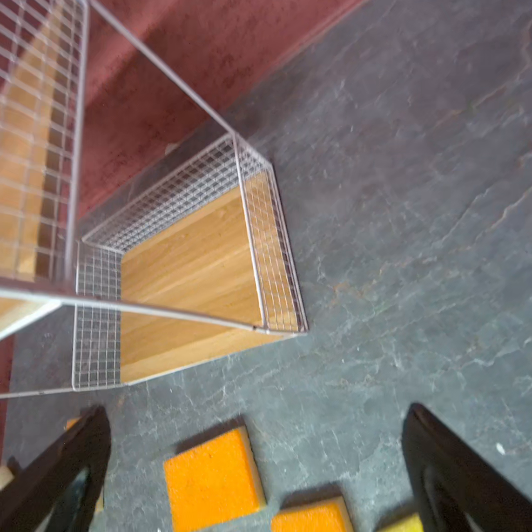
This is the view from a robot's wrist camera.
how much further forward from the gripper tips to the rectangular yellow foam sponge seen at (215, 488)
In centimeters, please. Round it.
12 centimeters
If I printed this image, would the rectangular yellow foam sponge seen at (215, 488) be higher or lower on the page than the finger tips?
lower
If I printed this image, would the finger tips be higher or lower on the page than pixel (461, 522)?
higher
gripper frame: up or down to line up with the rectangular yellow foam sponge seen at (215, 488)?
down
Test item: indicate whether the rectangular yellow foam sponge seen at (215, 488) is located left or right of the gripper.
left
